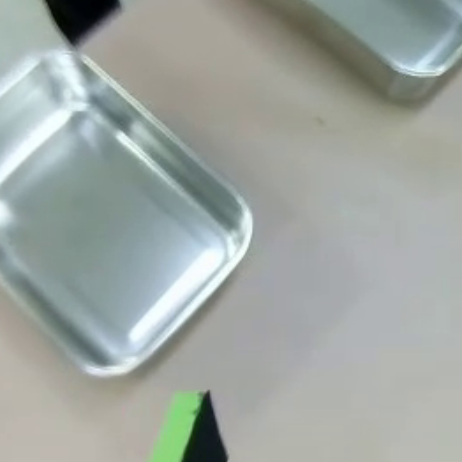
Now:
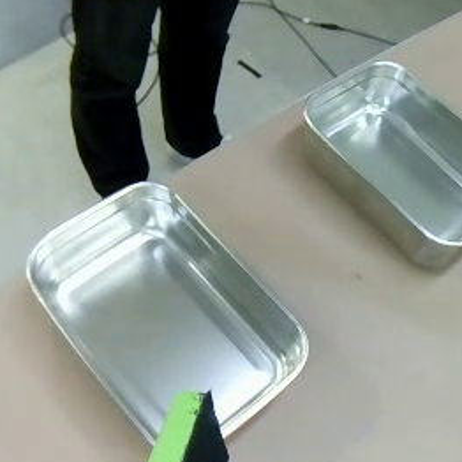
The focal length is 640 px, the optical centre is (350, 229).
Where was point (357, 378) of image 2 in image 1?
[327, 244]
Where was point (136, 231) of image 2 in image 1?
[57, 107]
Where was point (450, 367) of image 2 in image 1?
[440, 220]
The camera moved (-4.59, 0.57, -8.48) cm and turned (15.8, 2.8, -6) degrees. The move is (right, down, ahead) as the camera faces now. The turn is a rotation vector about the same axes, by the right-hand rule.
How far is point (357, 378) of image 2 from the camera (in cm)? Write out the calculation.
Match in image 1: (327, 244)
Lens distortion: small
Corrected for the turn = (327, 244) rotated by (-15.8, -2.8, 6) degrees = (283, 422)
Parallax in x = 283 - 357 = -74 px
Pixels from centre = 283 - 350 = -67 px
Depth = (focal length * move right - pixels from centre * move ahead) / parallax = (640 * (-4.59) - (-67) * (-8.48)) / (-74) = (-2937.6 - 568.16) / (-74) = -3505.76 / (-74) = 47.4 cm
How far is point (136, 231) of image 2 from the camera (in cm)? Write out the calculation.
Match in image 1: (57, 107)
Lens distortion: too large to triangulate
Estimated depth ~ 47.3 cm
